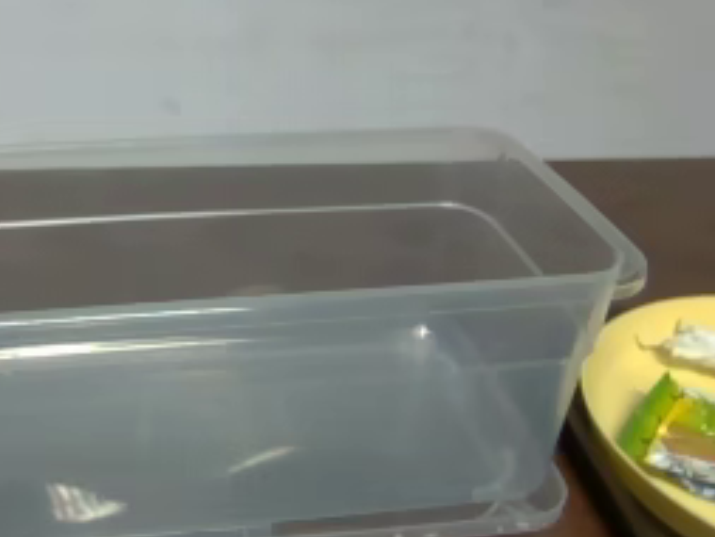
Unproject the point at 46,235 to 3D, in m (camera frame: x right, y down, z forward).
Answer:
(-0.131, -0.014, 0.372)

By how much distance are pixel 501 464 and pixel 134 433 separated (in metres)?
0.133

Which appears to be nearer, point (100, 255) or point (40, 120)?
point (100, 255)

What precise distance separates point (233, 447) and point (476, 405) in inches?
3.21

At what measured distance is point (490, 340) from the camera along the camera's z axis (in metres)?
0.295

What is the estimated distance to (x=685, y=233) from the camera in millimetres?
577

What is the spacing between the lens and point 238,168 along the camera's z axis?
0.378 m

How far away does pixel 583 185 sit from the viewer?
630 mm

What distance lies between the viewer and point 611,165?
0.665 metres

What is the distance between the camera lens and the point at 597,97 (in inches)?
25.48

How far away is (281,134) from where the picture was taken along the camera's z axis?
60.6 cm

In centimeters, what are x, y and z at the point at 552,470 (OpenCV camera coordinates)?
(7.0, 7.5, 35.6)

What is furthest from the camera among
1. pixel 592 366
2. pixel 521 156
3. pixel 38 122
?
pixel 38 122

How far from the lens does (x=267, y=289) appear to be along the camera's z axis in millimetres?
407

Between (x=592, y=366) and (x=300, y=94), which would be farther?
(x=300, y=94)

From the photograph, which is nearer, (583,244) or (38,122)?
(583,244)

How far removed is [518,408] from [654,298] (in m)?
0.210

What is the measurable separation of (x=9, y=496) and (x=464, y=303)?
158mm

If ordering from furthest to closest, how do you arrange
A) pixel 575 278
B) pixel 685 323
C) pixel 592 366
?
pixel 685 323, pixel 592 366, pixel 575 278

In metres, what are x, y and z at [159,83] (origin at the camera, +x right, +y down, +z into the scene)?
(-0.125, -0.117, 0.571)

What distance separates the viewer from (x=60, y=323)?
25.0cm

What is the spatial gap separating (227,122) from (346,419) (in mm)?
331

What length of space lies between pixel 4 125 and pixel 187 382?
357 mm
